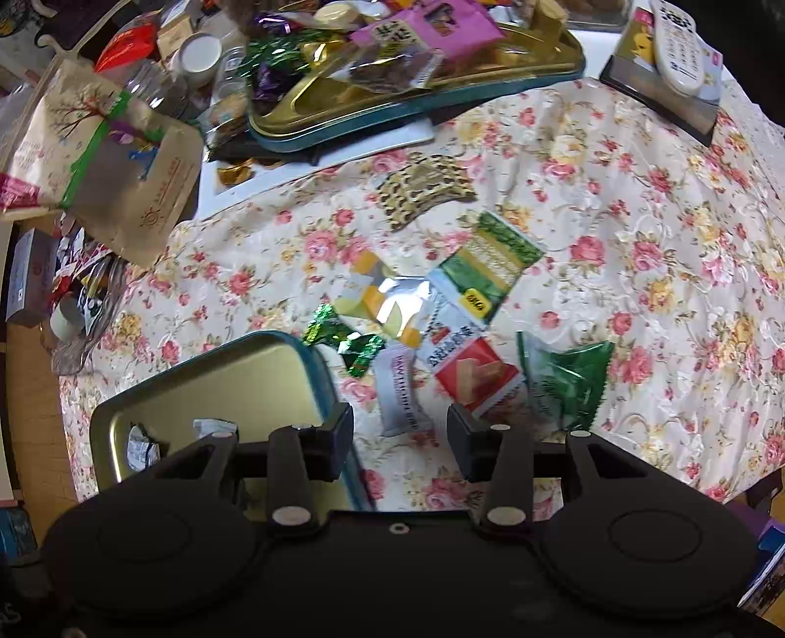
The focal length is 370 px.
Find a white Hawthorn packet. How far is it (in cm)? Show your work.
Position in the image: (400, 393)
Edge pixels: (391, 344), (407, 432)
Span in the image = √((407 - 391)² + (432 - 344)²) = 89 px
True span ≈ 6.1 cm
Distance = focal length · true span / span in the image = 370 · 6.1 / 89 = 25.4 cm
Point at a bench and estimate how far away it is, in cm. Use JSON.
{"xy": [663, 246], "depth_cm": 22.5}
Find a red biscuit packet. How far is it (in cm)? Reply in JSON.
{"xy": [479, 376], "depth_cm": 23.3}
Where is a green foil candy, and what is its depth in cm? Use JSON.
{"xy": [344, 341], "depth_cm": 25.2}
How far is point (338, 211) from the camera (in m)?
0.29
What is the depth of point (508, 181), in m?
0.25
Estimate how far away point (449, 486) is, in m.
0.23
